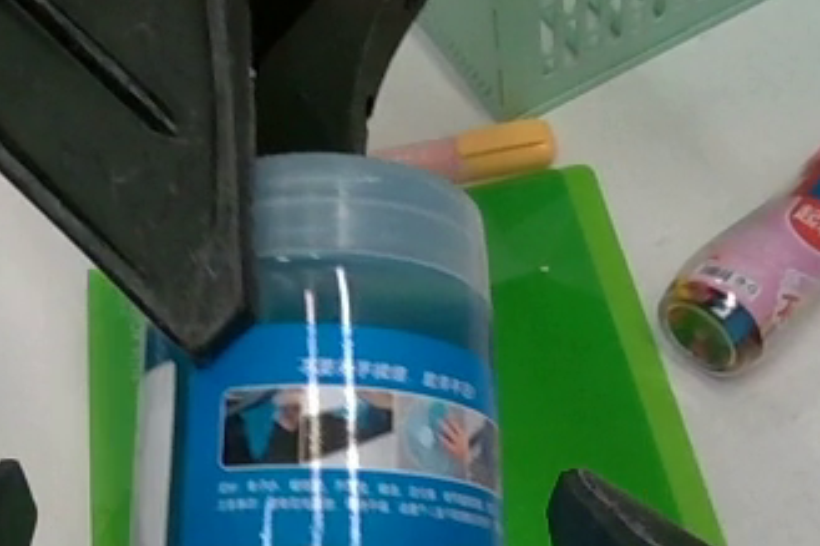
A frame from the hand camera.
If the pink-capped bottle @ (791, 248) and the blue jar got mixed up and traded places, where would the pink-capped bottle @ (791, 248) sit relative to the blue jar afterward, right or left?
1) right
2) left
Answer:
2
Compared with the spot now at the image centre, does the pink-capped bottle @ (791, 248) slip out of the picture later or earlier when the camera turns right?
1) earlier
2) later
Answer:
2
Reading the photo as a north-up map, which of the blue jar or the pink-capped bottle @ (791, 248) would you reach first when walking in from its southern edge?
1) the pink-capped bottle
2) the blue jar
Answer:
2
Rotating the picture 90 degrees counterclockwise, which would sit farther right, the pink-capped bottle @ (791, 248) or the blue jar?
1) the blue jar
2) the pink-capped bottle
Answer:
1
